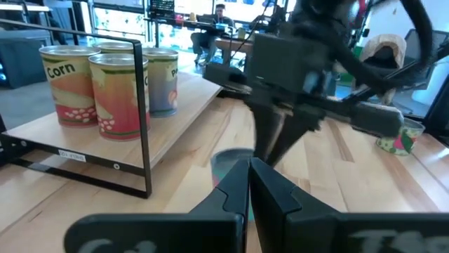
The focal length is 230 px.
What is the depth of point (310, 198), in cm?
6.7
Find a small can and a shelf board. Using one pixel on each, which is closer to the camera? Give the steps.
Small can: at (113, 69), depth ≈ 25.6 cm
Shelf board: at (43, 131), depth ≈ 29.5 cm
Compare the depths: 25.6 < 29.5
Closer to the camera: small can
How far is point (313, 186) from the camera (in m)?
0.329
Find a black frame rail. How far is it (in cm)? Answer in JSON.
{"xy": [16, 147], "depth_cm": 29.5}
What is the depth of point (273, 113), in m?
0.205
